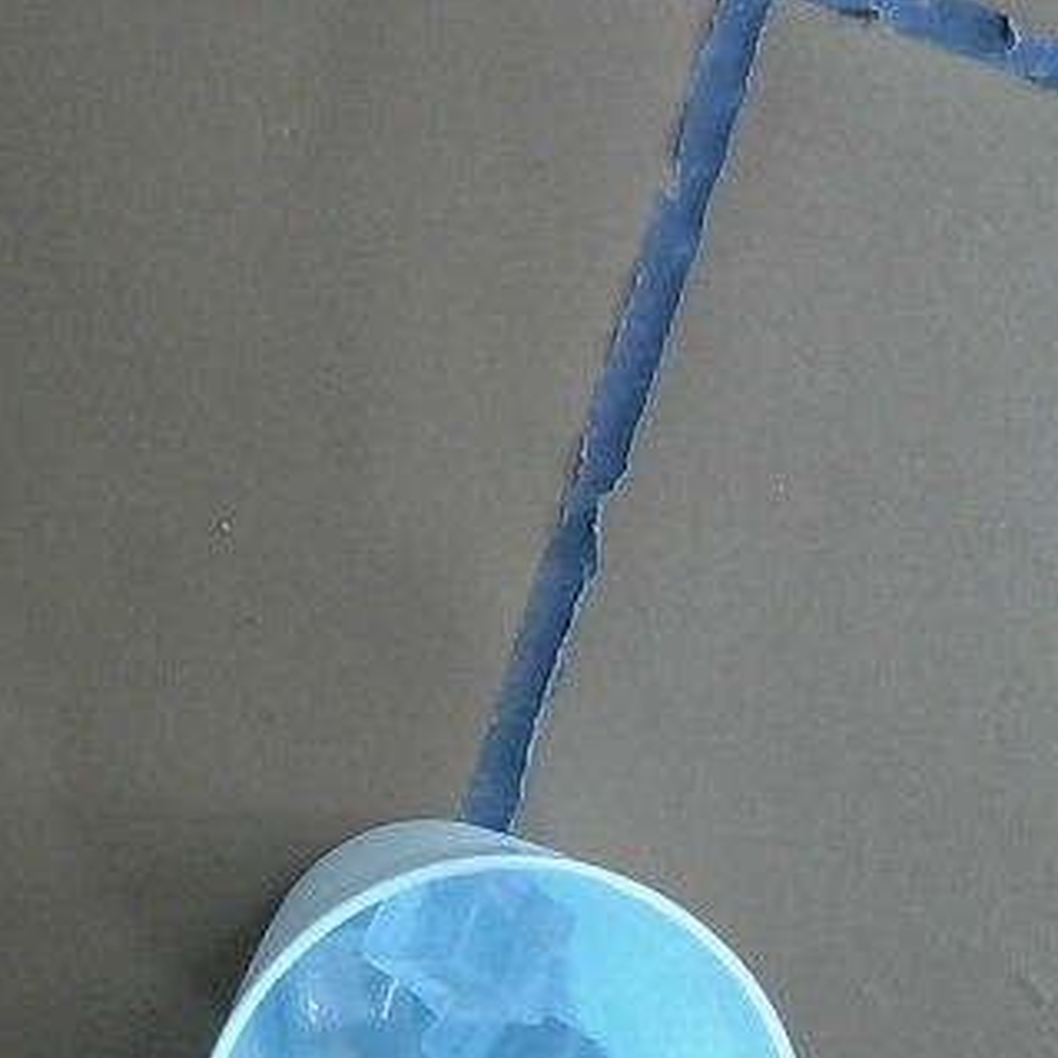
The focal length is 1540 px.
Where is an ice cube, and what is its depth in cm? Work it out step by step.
Position in the image: (472, 943)
Edges: (366, 937), (561, 951)
Size in the image = sqrt((561 - 366)^2 + (951 - 937)^2) = 196 px
Physical size: about 3.3 cm
Depth = focal length * physical size / size in the image = 1540 * 3.3 / 196 = 25.9 cm
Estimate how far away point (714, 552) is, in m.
0.278
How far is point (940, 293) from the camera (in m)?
0.282
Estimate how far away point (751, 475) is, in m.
0.278
